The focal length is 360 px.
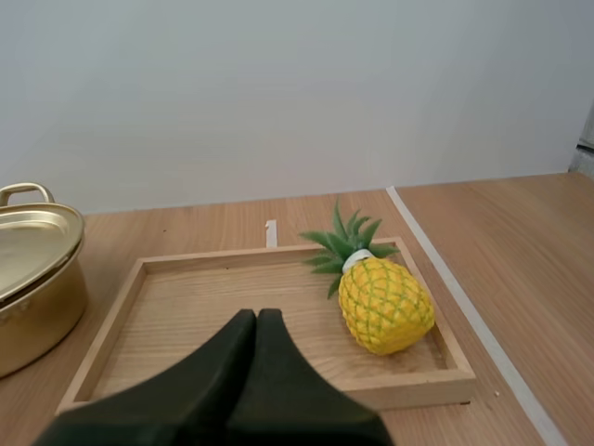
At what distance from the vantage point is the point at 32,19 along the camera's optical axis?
1.201 ft

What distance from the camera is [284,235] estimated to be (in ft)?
1.36

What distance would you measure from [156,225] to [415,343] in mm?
338

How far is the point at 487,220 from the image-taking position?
0.41 m

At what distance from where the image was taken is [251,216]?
0.46 meters

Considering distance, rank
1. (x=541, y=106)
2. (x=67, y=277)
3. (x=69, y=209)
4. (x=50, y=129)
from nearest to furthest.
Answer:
(x=67, y=277) → (x=69, y=209) → (x=50, y=129) → (x=541, y=106)

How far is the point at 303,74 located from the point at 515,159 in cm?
31.5

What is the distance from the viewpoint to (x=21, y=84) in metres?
0.40

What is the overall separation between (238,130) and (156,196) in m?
0.14

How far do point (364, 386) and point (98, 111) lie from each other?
0.41m

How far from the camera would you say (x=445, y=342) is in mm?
246

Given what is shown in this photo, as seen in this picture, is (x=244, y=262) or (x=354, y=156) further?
(x=354, y=156)

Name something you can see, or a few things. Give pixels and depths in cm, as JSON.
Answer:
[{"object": "yellow toy pineapple", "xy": [382, 305], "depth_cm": 23.0}, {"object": "wooden tray", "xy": [205, 316], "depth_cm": 30.2}]

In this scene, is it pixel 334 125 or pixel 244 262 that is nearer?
pixel 244 262

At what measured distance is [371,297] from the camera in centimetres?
23.6

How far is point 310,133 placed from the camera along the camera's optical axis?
450mm

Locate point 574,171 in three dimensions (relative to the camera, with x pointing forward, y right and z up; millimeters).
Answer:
(502, 389, 78)

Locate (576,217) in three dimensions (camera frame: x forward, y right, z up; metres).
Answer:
(0.409, 0.319, 0.010)
